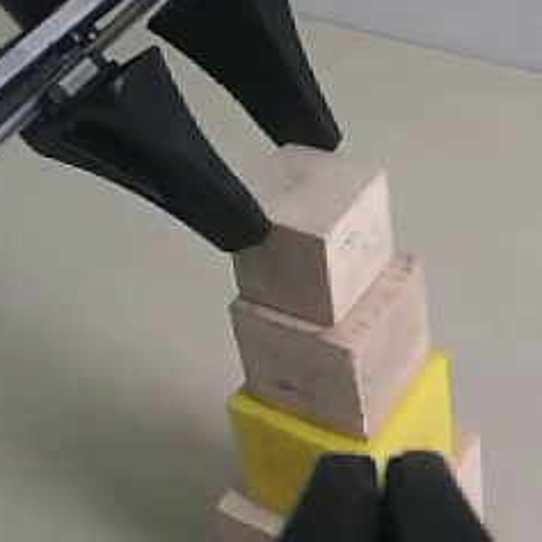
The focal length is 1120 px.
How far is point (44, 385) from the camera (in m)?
0.608
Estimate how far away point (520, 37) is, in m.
0.774
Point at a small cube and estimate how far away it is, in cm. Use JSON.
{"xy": [328, 204], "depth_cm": 35.6}
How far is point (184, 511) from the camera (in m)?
0.543
